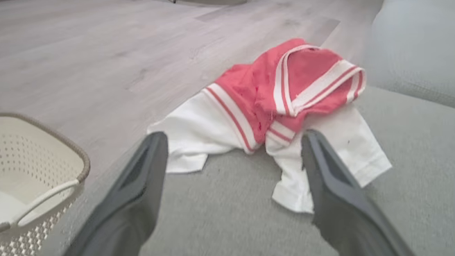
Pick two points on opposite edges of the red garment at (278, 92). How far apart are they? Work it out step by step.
Physical span ≈ 12.9 cm
Opposite edges: (234, 122), (335, 54)
Apparent span = √((335 - 234)² + (122 - 54)²) = 122 px
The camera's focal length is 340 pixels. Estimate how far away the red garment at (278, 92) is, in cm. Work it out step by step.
Depth = focal length · physical span / apparent span = 340 · 12.9 / 122 = 36.0 cm
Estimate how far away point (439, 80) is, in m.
0.703
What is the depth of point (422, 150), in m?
0.380
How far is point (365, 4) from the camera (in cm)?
330.1
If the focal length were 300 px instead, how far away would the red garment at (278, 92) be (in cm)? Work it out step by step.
Depth = focal length · physical span / apparent span = 300 · 12.9 / 122 = 31.7 cm
